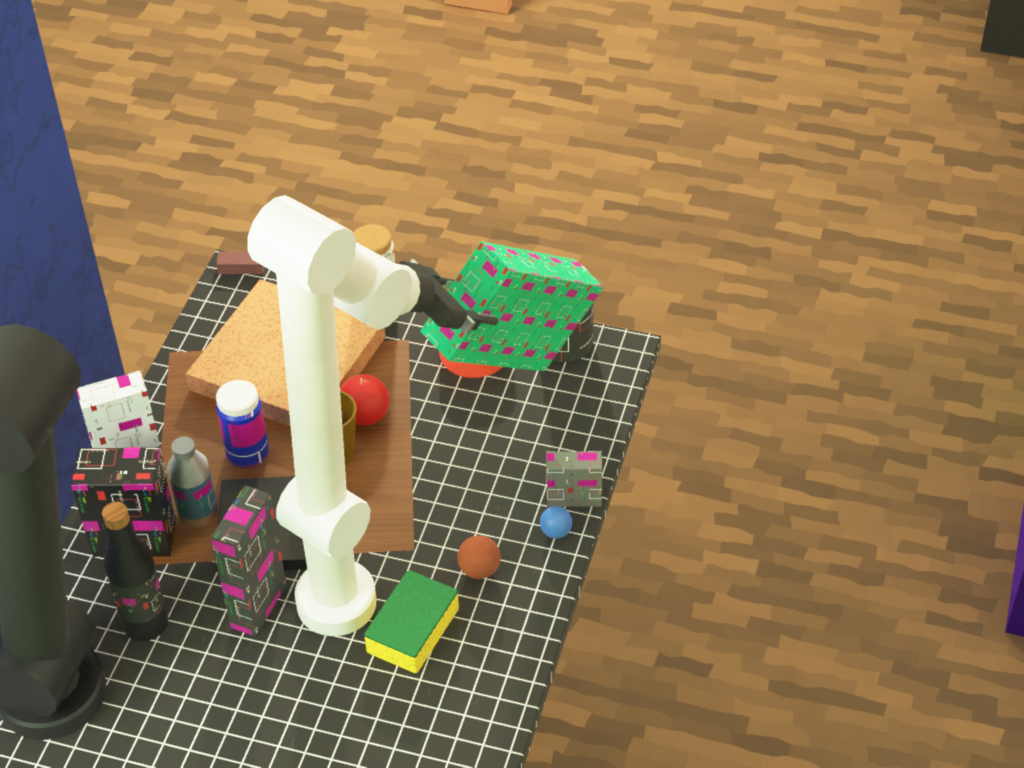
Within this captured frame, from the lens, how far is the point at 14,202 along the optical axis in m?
2.768

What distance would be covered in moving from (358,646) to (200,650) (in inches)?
7.97

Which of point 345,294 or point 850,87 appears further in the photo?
point 850,87

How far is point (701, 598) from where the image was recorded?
3.268m

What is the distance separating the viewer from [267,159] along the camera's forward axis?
13.275 feet

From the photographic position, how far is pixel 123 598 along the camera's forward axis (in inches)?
94.60

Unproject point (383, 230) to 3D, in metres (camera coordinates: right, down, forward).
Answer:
(-0.185, -0.221, 2.759)

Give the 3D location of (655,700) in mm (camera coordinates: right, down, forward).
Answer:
(234, 517, 3134)

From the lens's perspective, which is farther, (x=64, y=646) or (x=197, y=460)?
(x=197, y=460)

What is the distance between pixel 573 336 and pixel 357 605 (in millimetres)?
532

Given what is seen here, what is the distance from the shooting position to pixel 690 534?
3360 millimetres

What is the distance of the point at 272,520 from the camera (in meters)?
2.414

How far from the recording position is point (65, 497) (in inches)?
123.63

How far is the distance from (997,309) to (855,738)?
1.029 meters

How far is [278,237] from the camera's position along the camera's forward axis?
201.8 centimetres

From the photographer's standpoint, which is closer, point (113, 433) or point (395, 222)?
point (113, 433)

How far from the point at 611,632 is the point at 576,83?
1.447m

